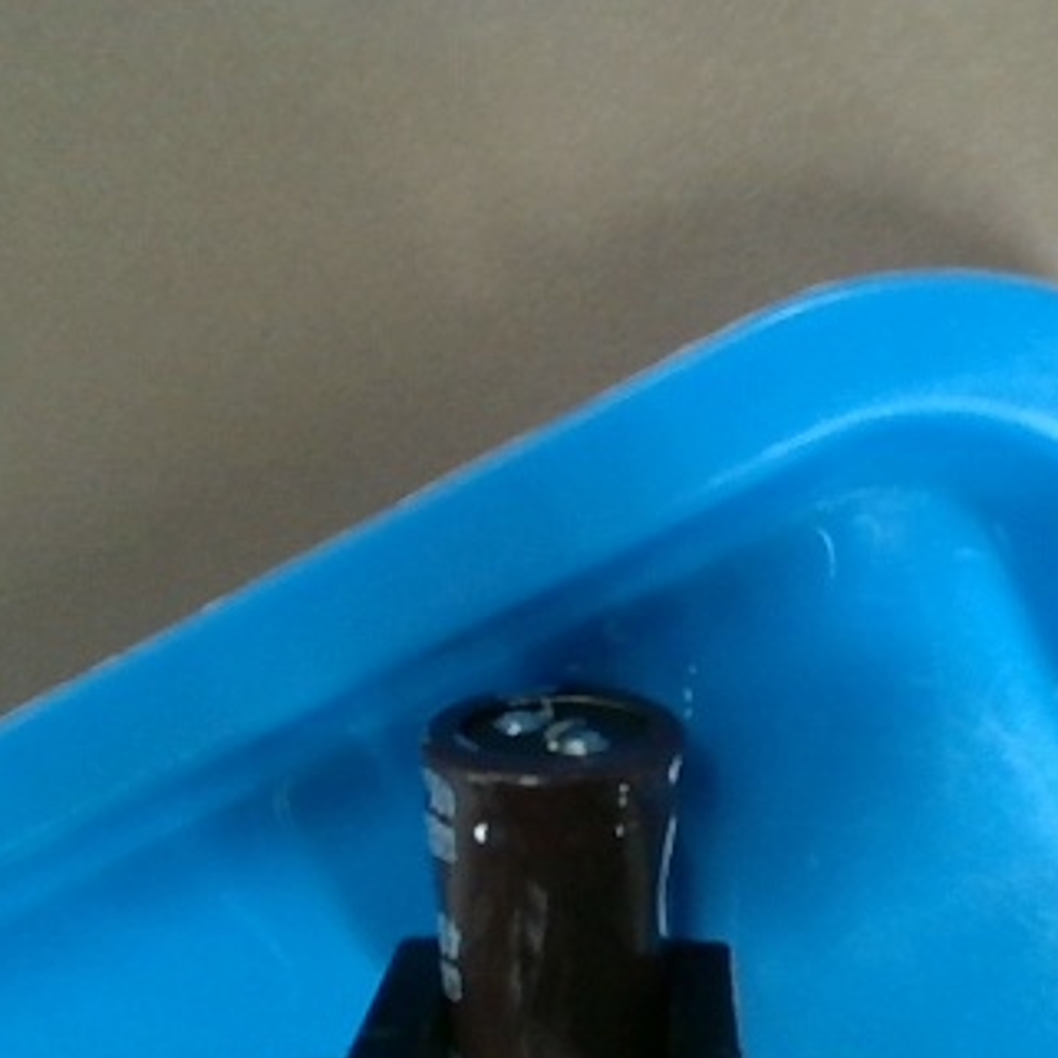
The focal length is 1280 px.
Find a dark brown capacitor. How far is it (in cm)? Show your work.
Location: (552, 977)
Edge pixels: (443, 978), (664, 978)
Size in the image = 664 - 443 = 221 px
True size ≈ 2.4 cm
Distance = focal length · true size / size in the image = 1280 · 2.4 / 221 = 13.9 cm
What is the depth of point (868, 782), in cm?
15.8
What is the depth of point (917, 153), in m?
0.144
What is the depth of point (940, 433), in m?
0.119
